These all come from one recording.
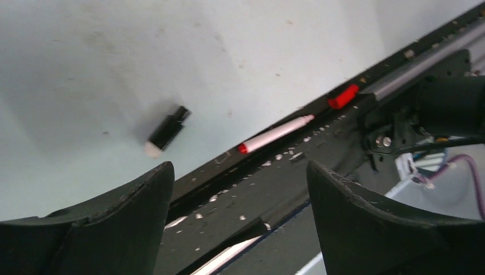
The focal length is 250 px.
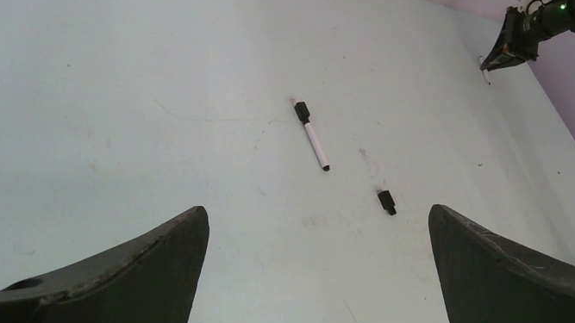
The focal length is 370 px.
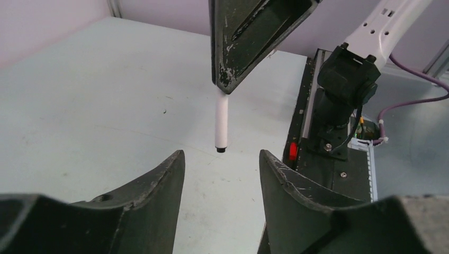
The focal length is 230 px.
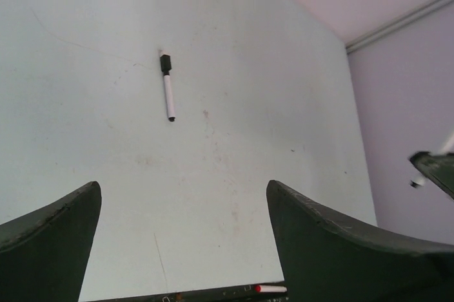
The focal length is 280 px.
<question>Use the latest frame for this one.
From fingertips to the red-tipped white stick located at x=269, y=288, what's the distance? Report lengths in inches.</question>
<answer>16</answer>
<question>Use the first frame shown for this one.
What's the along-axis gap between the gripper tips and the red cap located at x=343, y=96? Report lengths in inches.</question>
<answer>4</answer>
